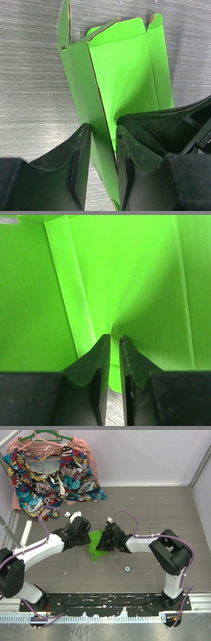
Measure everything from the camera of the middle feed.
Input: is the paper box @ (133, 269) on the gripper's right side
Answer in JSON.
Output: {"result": true}
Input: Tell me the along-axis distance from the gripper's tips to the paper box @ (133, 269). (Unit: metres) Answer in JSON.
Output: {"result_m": 0.019}
